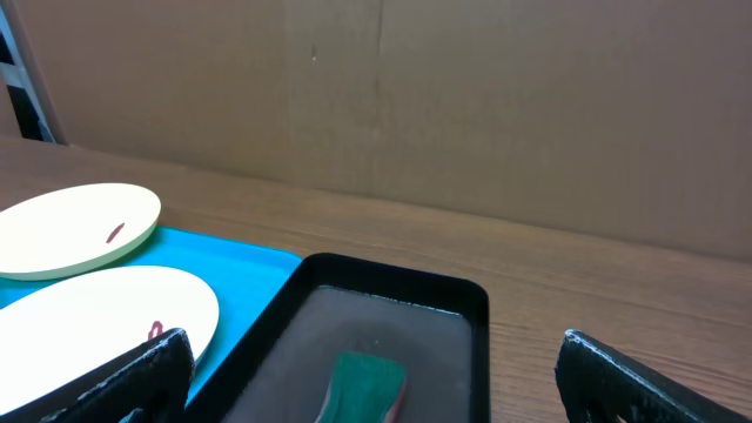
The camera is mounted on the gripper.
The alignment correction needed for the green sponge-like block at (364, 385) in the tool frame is 0.006 m to the left and 0.155 m down.
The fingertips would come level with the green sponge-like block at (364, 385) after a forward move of 0.122 m.
